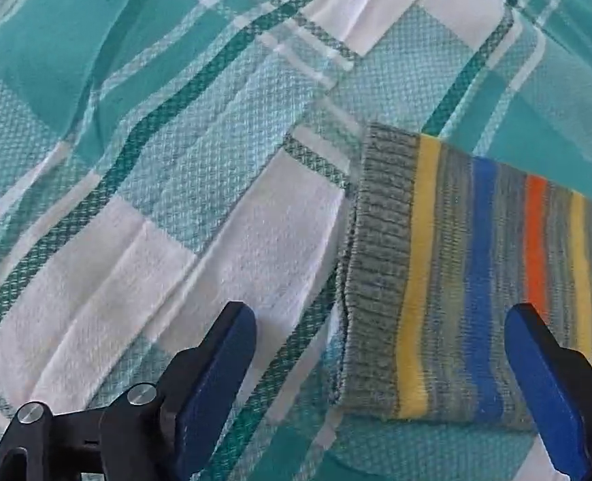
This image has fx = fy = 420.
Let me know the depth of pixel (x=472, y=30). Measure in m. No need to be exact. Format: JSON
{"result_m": 0.16}

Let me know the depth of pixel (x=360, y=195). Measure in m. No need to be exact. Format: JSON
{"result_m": 0.13}

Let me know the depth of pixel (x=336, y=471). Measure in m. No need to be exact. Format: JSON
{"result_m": 0.11}

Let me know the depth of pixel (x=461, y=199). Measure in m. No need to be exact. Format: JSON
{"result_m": 0.14}

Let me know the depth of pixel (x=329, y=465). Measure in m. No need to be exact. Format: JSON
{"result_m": 0.11}

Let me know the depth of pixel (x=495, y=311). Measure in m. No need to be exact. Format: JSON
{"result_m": 0.13}

